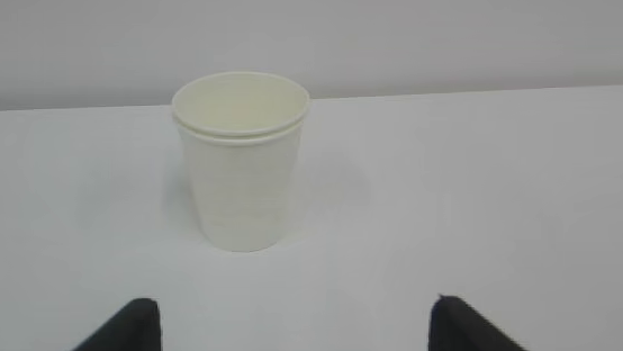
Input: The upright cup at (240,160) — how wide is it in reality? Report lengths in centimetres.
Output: Around 6.0 cm across.
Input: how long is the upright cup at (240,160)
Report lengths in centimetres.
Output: Best guess, 10.1 cm.
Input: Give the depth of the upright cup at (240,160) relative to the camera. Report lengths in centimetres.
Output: It's roughly 27.6 cm from the lens.
